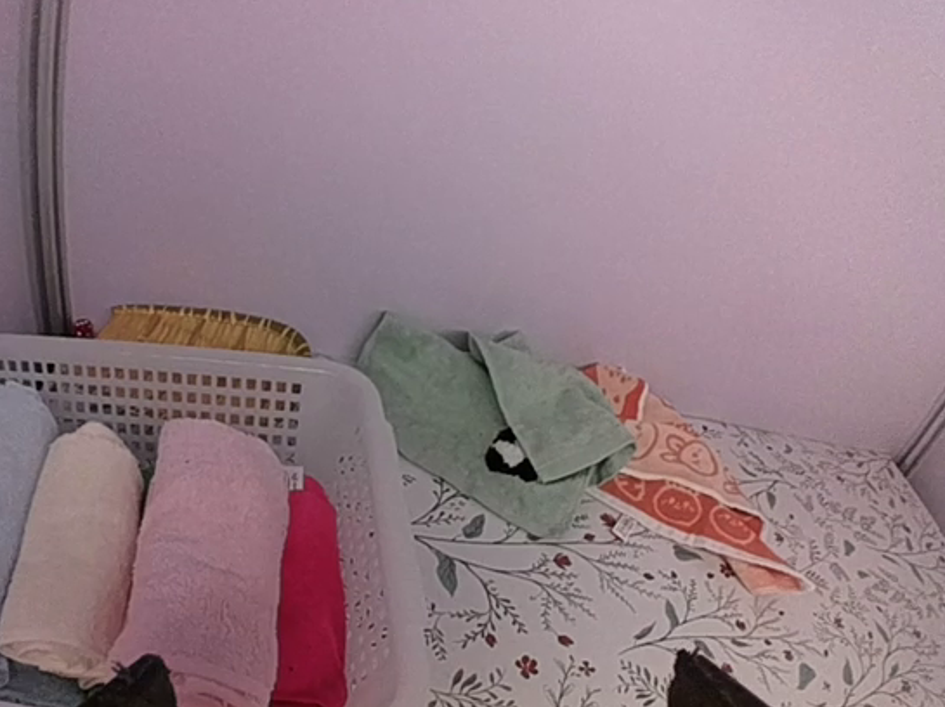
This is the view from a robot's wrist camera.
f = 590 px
1. The basket at [312, 409] is where the cloth at [205, 596] needs to go. Does it have to move closer to the camera or farther from the camera?
(A) farther (B) closer
A
2. To back the gripper away from the cloth at [205, 596] along the image's horizontal axis, should it move left or right?
(A) left (B) right
B
3. To line up with the gripper, should the basket at [312, 409] travel right or left across the picture?
(A) left (B) right
B
4. In the frame, which way do you look from the cloth at [205, 596] to find the basket at [312, 409]: down or up?
(A) up (B) down
A
